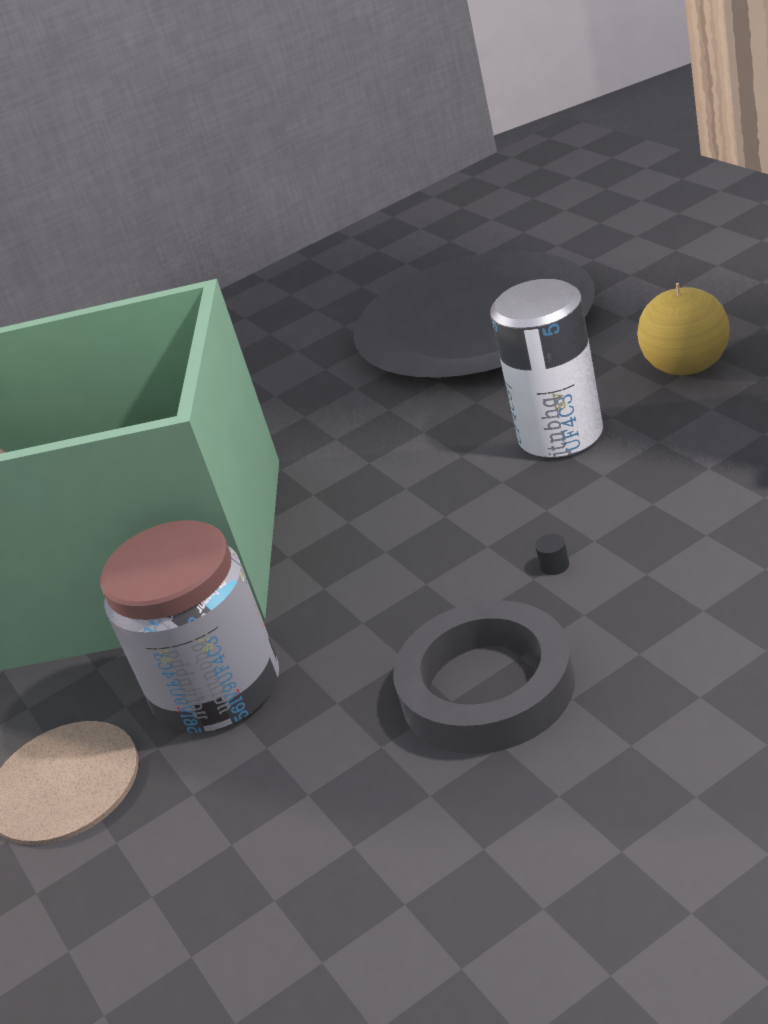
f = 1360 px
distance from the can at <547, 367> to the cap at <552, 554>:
5.8 inches
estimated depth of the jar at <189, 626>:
32.5 inches
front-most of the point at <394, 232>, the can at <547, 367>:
The can at <547, 367>
